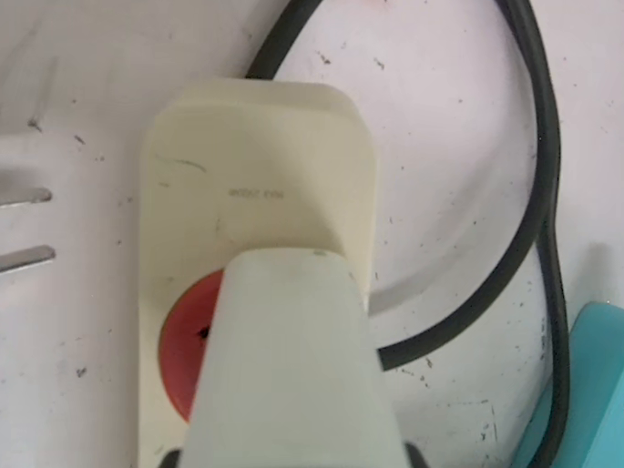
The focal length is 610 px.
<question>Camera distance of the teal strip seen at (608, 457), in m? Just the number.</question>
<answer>0.280</answer>
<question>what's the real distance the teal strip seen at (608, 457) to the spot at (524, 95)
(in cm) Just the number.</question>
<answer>15.1</answer>
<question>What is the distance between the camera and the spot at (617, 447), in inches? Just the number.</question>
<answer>11.1</answer>
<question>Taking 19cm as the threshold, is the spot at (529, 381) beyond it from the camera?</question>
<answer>Yes</answer>
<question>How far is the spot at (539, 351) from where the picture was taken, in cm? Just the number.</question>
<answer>28.8</answer>
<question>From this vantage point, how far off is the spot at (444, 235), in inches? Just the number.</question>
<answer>8.8</answer>
